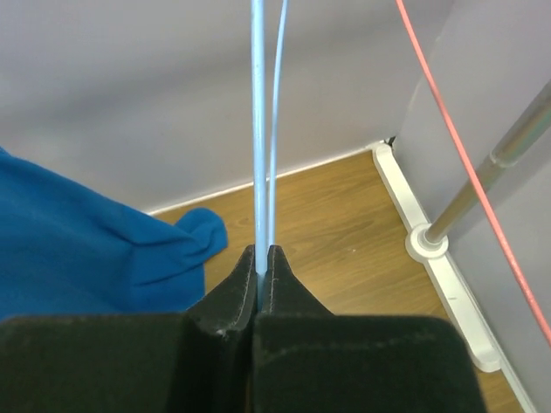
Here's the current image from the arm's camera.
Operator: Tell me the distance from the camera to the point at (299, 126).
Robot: Roughly 0.518 m
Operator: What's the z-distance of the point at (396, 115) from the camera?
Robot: Roughly 0.571 m
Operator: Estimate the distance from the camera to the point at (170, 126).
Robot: Roughly 0.439 m
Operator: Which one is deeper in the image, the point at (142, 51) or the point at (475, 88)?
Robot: The point at (475, 88)
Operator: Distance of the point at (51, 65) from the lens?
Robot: Roughly 0.323 m
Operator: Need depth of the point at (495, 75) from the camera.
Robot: Roughly 0.372 m
